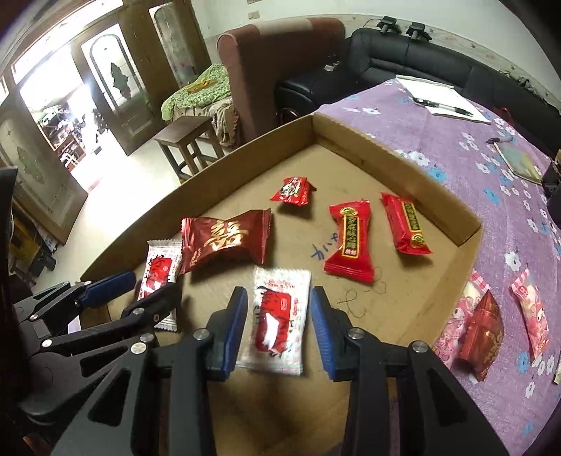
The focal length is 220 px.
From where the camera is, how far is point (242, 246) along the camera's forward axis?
0.144 metres

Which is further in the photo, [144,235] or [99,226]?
[99,226]

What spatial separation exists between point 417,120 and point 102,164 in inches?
136.30

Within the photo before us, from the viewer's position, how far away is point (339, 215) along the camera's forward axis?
0.162 metres

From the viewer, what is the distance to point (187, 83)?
2244mm

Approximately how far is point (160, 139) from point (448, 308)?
4.537ft

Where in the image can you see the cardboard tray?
(470,228)

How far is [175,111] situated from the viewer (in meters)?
1.679

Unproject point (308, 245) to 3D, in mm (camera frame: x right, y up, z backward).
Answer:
(22, -7, -163)

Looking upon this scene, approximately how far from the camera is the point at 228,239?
14.9 cm

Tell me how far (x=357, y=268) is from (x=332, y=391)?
0.274ft

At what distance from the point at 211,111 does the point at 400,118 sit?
1444mm

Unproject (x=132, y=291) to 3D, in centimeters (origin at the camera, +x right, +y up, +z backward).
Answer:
(-13.6, -5.2, -16.2)

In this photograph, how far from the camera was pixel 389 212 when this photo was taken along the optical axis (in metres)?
0.163

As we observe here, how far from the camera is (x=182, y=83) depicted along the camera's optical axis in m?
2.196

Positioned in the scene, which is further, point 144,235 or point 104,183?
point 104,183

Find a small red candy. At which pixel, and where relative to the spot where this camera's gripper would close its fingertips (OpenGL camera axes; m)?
(293, 191), offset (0.010, 0.073, -0.046)

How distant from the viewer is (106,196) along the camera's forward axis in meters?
1.716

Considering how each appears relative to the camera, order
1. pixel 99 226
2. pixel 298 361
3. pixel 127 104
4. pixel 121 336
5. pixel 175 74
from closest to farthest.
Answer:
1. pixel 121 336
2. pixel 298 361
3. pixel 99 226
4. pixel 127 104
5. pixel 175 74

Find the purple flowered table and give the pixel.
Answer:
(456, 147)
